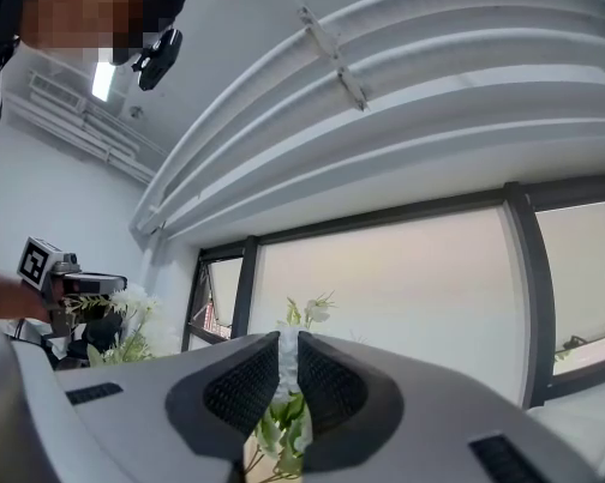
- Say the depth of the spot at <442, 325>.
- 64.4 cm.
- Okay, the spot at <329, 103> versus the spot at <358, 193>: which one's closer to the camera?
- The spot at <329, 103>.
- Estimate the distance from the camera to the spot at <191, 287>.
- 174.9 cm.
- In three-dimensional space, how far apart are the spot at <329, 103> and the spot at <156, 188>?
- 134.3 cm.
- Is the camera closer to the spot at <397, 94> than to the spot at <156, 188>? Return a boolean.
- True
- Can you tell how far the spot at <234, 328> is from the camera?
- 119.6 cm.
